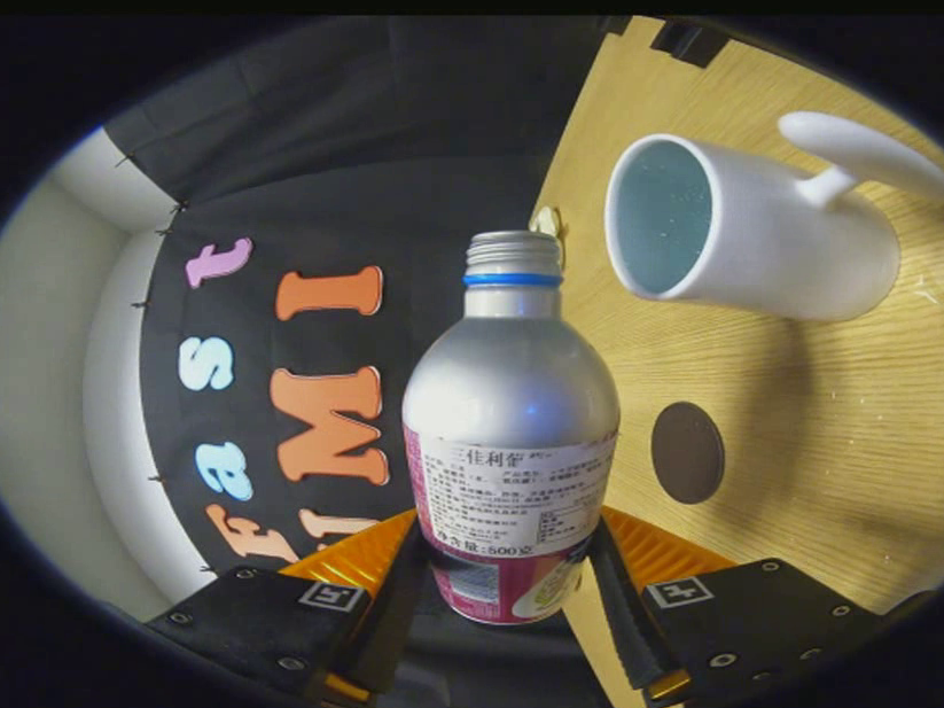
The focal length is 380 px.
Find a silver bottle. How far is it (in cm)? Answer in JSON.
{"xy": [509, 394], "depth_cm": 9.1}
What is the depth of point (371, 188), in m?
0.88
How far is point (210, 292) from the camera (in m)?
0.87
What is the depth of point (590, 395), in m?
0.10
